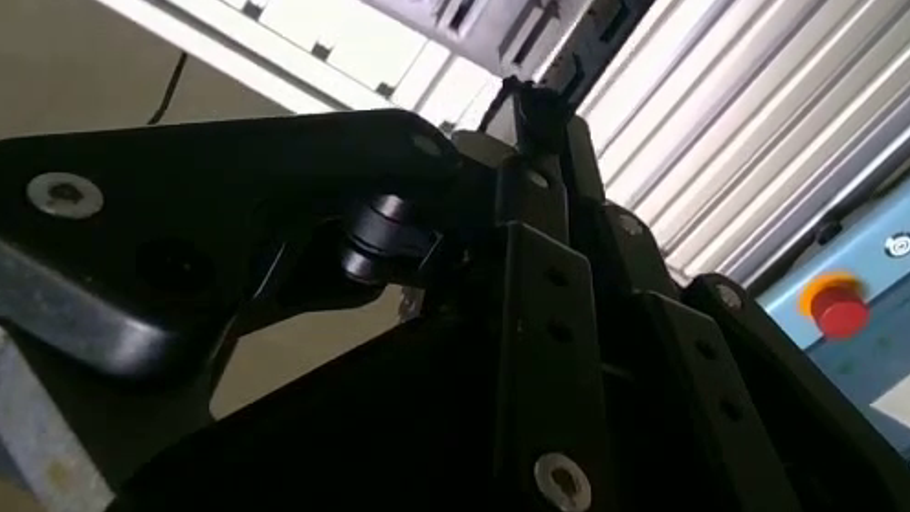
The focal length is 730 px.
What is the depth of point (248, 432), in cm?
6.4
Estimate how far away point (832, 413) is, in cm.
9.4
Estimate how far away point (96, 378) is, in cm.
6.6
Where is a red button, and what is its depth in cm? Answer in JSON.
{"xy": [837, 307], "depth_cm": 40.2}
